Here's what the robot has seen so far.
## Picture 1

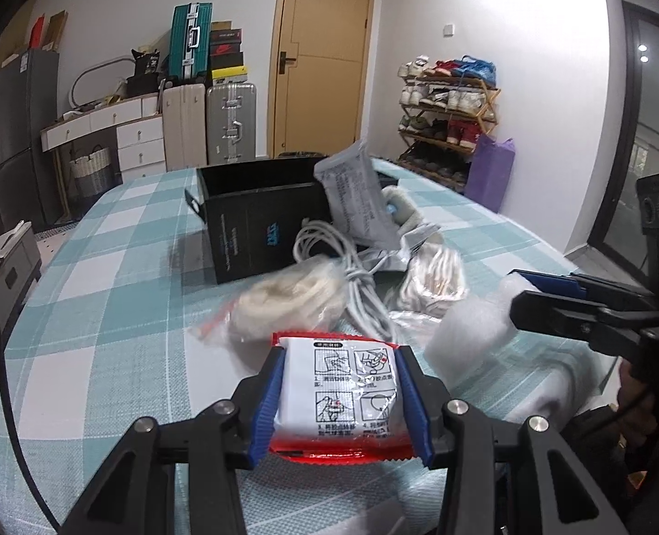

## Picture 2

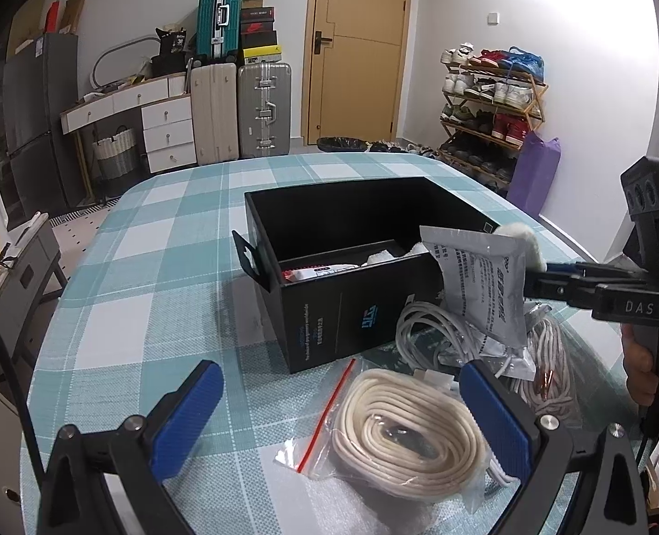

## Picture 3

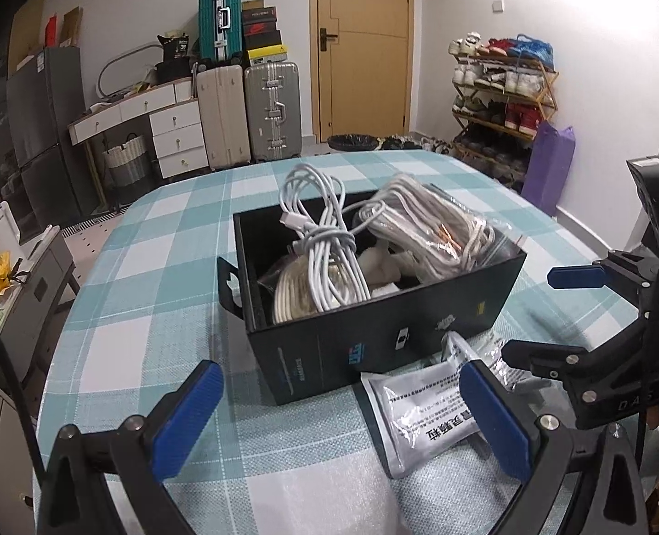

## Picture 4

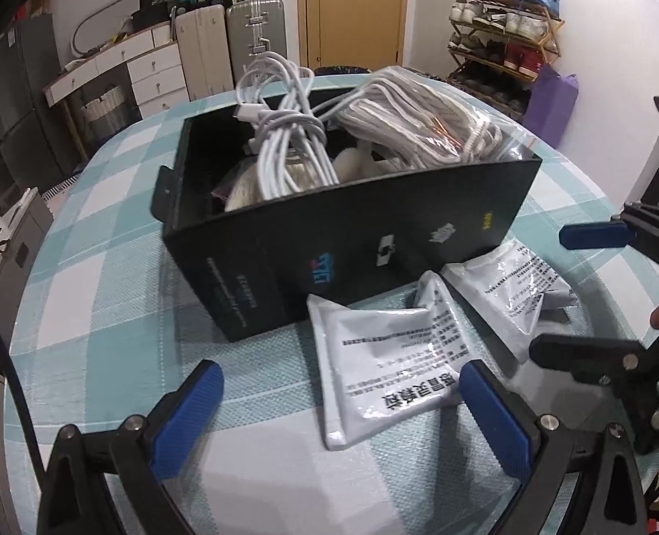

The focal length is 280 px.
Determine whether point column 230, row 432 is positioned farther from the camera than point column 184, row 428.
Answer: yes
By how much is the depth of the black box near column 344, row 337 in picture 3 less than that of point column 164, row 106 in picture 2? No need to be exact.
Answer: 122 cm
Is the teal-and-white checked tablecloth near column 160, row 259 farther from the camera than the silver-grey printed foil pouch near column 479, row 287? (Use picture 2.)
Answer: yes
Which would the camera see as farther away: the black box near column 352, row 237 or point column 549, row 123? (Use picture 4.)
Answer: point column 549, row 123
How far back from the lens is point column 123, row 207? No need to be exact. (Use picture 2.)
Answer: 37 cm
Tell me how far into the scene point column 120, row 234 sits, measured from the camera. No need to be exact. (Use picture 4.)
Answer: 19 cm
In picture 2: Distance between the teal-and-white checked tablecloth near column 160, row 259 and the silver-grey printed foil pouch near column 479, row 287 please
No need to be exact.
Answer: 29 cm
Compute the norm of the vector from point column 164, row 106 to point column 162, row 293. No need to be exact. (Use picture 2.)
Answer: 180 cm
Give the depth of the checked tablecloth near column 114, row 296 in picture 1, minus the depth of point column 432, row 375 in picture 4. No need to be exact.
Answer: 8 cm
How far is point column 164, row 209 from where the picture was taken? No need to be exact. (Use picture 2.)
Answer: 35 cm
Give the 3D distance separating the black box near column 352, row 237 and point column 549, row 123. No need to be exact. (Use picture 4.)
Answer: 147 cm
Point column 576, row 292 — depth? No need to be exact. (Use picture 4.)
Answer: 14 cm
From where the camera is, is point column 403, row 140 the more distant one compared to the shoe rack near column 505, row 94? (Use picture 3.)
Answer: yes
